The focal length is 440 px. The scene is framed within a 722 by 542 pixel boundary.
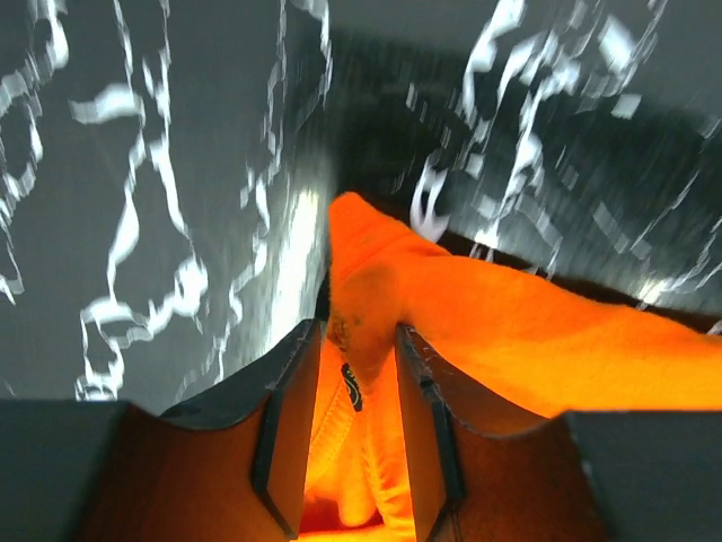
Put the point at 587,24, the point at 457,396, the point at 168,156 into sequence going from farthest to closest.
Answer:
the point at 168,156, the point at 587,24, the point at 457,396

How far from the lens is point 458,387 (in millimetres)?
89

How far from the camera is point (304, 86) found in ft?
0.439

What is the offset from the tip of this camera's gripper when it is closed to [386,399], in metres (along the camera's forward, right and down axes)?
(0.016, 0.011, 0.027)

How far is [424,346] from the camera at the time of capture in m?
0.119

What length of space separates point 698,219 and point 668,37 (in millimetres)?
55

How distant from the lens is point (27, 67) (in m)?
0.138

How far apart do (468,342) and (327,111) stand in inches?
3.66

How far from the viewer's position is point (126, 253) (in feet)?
0.512

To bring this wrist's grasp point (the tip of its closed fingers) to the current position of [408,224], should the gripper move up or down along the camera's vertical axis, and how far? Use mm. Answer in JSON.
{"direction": "up", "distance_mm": 36}

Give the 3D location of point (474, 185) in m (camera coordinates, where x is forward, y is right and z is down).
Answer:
(0.139, 0.035, -0.028)

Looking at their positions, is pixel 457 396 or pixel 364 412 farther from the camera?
pixel 364 412

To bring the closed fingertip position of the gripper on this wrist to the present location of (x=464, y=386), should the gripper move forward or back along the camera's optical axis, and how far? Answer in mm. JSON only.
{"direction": "back", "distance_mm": 59}

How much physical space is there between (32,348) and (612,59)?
22.7 cm

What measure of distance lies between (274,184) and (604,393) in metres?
0.140

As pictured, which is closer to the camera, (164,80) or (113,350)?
(164,80)

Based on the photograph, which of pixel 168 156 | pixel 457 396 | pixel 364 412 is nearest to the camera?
pixel 457 396

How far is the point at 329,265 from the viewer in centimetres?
15.1

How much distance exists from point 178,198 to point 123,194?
20 mm

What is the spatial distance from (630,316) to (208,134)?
15.3 cm

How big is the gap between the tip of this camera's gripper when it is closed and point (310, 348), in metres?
0.024

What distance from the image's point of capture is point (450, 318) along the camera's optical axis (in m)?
0.157

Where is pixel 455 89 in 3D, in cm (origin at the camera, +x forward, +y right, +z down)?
(13.1, 2.8, -5.5)

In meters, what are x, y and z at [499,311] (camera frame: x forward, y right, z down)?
(0.154, 0.048, 0.013)

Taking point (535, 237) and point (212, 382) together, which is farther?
point (212, 382)

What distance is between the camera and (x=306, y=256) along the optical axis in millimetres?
151

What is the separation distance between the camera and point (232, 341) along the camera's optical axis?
16.4 centimetres
